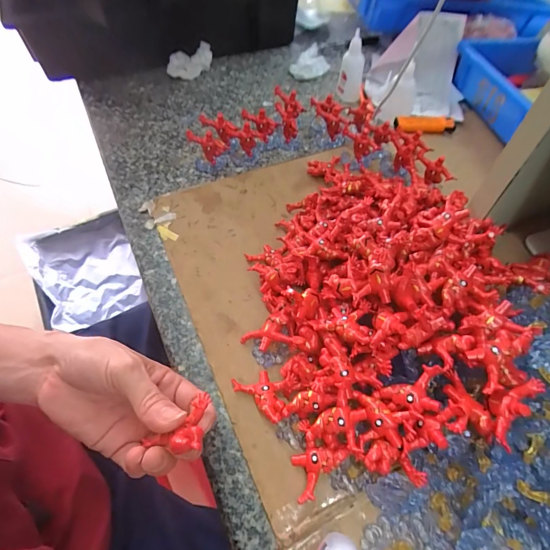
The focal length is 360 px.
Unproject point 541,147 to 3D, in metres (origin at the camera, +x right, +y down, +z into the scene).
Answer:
(0.199, -0.095, 0.266)

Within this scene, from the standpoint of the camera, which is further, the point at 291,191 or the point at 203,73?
the point at 203,73

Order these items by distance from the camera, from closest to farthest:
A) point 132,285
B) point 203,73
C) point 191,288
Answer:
1. point 191,288
2. point 203,73
3. point 132,285

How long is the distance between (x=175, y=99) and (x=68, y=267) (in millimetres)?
729

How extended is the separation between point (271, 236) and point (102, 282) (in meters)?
0.813

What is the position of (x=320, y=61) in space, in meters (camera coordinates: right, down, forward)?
(0.077, -0.360, 0.601)

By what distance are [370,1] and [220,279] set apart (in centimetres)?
59.3

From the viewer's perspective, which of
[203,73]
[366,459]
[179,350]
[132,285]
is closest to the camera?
[366,459]

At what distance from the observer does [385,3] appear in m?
0.565

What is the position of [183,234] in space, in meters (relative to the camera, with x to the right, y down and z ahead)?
(-0.097, -0.043, 0.377)

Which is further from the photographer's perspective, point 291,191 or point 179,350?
point 291,191

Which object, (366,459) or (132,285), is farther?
(132,285)

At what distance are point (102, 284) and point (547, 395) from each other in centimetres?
102.5

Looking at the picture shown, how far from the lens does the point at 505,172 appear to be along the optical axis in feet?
0.950

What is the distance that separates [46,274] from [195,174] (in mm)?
809

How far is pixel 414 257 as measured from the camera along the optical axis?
1.006ft

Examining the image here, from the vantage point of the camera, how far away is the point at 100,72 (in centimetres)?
55.2

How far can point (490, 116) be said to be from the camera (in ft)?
1.656

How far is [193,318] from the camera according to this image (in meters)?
0.328

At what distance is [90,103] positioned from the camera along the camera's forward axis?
1.709ft

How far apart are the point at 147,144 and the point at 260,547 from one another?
450mm

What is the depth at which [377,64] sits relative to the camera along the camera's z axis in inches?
23.26

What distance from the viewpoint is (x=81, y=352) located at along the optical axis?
241mm
